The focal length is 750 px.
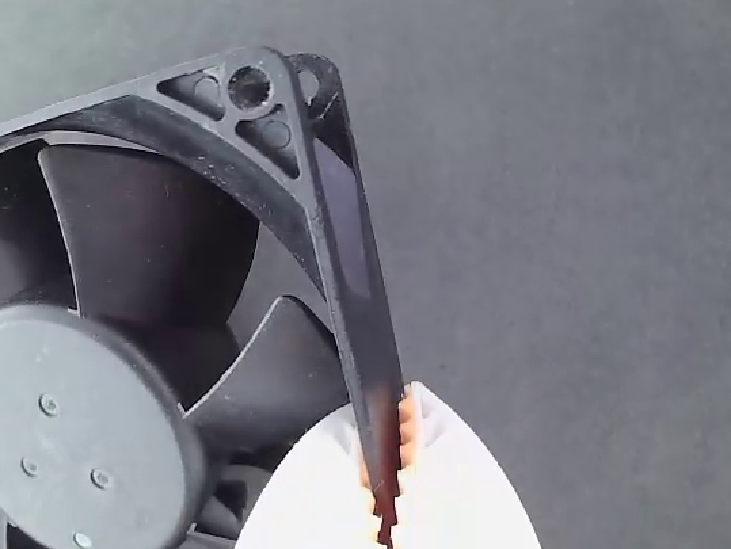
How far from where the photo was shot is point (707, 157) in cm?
27.4

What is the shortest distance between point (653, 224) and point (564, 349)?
0.203 ft

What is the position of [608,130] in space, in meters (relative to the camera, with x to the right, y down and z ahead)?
(0.099, -0.059, 0.289)

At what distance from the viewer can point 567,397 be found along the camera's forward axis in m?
0.285

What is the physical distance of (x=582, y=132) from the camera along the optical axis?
292mm

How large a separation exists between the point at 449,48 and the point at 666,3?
10.2 cm

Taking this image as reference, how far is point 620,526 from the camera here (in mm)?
272

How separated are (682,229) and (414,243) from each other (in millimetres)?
112

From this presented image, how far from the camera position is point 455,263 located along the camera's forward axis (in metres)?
0.304

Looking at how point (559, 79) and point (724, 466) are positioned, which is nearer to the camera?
point (724, 466)

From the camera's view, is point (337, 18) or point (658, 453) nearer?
point (658, 453)

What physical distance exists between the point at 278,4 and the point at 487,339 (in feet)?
0.618

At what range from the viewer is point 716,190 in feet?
0.892

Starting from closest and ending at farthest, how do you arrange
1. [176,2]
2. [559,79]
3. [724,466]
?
[724,466] < [559,79] < [176,2]

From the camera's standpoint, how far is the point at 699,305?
27.1 cm

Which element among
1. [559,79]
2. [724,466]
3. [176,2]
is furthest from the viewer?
[176,2]

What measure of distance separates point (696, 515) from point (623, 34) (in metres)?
0.205

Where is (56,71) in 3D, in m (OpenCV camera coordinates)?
(-0.181, -0.119, 0.387)

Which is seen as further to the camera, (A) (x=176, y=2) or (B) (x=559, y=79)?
(A) (x=176, y=2)

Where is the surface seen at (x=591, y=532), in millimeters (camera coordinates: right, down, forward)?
(92, 105, 276)

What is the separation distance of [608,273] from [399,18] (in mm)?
147

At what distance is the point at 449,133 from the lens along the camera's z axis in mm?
310

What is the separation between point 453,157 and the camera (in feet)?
1.013
